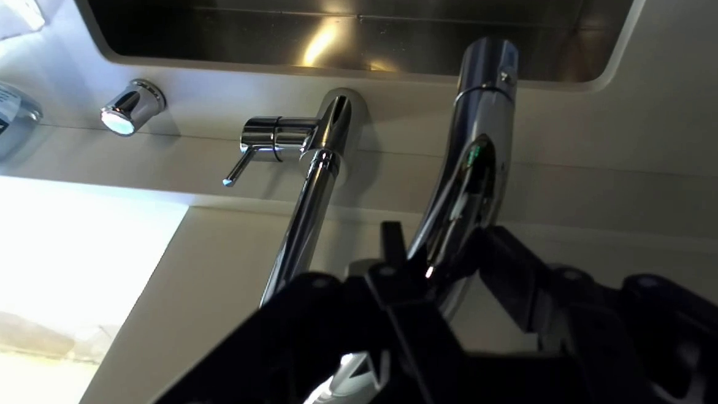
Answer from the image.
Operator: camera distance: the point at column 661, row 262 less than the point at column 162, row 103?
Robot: yep
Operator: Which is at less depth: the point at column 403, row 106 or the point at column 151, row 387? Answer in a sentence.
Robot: Measured from the camera, the closer of the point at column 403, row 106 and the point at column 151, row 387 is the point at column 151, row 387.
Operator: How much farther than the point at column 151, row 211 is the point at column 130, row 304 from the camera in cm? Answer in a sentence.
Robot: Compared with the point at column 151, row 211, the point at column 130, row 304 is farther from the lens by 19 centimetres.
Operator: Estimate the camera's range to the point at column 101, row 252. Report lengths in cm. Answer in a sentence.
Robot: The depth at the point at column 101, row 252 is 64 centimetres.
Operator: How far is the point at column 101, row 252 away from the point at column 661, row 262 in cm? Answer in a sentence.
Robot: distance from the point at column 101, row 252 to the point at column 661, row 262 is roughly 70 centimetres
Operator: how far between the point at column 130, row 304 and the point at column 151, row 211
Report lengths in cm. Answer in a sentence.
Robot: The point at column 151, row 211 lies at a distance from the point at column 130, row 304 of about 27 centimetres.
